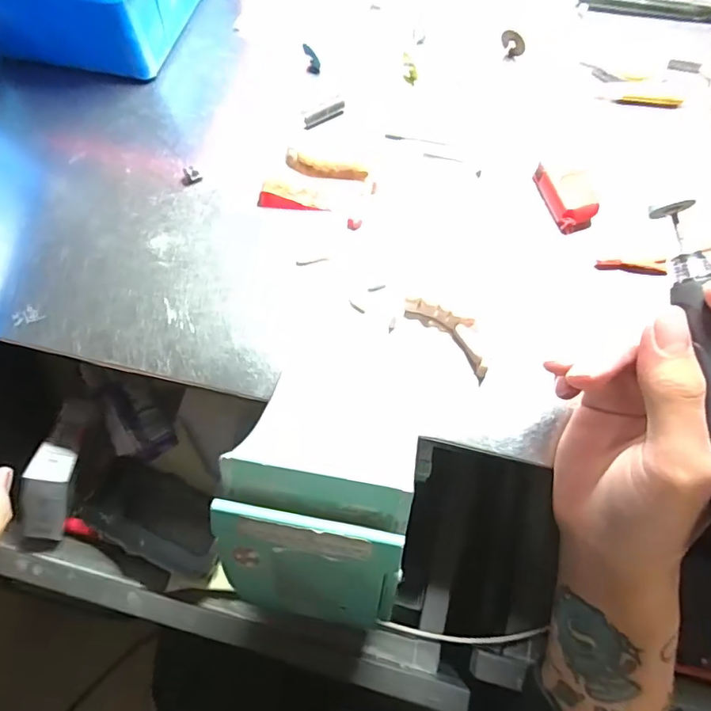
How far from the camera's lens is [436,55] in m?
0.364

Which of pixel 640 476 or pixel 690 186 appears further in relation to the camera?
pixel 690 186

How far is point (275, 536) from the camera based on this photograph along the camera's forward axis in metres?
0.200

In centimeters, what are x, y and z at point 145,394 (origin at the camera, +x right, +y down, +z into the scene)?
(-16.8, 3.1, 41.8)

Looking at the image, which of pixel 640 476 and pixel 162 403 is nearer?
pixel 640 476

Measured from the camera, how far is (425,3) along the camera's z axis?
0.385m

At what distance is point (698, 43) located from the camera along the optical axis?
1.170 ft

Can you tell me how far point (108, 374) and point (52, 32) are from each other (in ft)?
0.795

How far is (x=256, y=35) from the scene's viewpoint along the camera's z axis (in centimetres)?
38.0

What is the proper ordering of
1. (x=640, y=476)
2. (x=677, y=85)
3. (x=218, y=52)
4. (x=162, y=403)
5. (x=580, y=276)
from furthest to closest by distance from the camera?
1. (x=162, y=403)
2. (x=218, y=52)
3. (x=677, y=85)
4. (x=580, y=276)
5. (x=640, y=476)

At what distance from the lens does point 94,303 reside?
0.303 metres

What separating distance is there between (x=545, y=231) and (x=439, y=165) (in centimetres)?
7.8

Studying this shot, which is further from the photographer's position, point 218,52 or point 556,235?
point 218,52

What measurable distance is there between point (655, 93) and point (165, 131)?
0.321m

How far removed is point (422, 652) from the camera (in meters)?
0.332

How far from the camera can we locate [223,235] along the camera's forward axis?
312mm

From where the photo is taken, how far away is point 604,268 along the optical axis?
0.969 ft

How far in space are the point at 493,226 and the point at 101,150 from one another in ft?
0.845

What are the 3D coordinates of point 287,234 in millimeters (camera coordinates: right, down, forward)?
(-40, -72, 309)

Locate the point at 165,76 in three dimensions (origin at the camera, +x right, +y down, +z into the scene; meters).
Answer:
(-0.133, -0.196, 0.367)

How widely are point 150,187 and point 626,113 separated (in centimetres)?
31.0

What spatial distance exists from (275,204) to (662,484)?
0.247 m

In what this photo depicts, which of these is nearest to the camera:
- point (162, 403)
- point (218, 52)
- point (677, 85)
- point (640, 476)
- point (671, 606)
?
point (640, 476)
